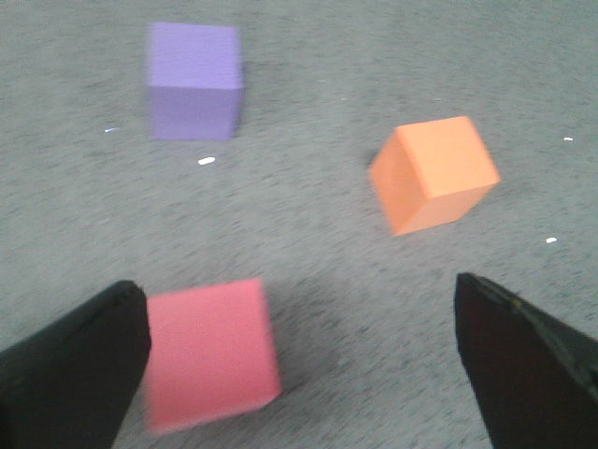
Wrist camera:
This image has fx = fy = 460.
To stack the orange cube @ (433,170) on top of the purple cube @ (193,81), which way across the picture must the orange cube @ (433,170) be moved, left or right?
left
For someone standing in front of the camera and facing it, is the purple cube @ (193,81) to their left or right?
right
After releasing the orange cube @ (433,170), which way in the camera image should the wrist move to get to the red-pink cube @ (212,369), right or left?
left
